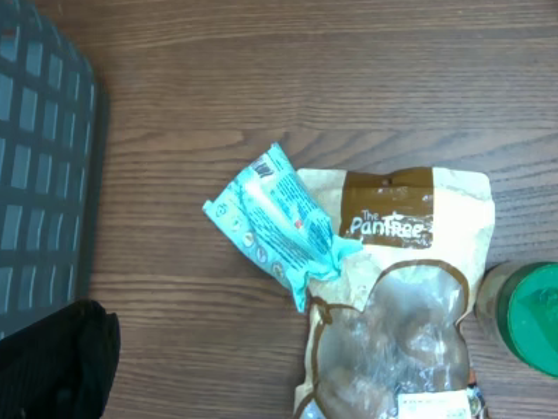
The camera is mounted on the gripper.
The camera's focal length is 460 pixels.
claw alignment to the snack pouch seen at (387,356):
4.2 cm right; 18.2 cm down
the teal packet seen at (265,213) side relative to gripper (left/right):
Left
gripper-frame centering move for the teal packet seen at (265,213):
4.5 cm left; 10.5 cm down
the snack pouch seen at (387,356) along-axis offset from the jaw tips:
15.3 cm
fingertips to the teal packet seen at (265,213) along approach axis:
21.5 cm
